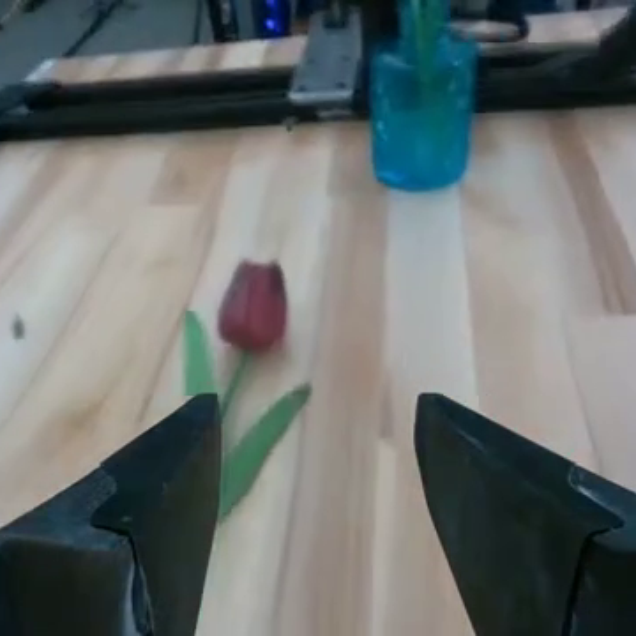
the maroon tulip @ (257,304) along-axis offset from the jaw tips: 7 in.
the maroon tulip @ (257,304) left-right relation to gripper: Left.
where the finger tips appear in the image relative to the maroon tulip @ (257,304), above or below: Below.
